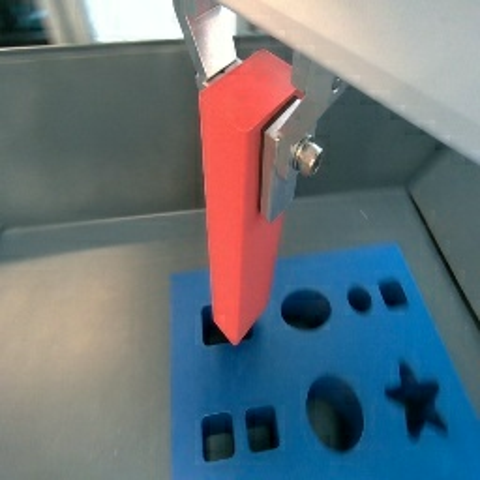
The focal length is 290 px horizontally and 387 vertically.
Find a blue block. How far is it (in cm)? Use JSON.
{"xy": [317, 392], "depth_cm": 24.9}
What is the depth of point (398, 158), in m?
0.382
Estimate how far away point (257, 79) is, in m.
0.118
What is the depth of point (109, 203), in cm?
36.1
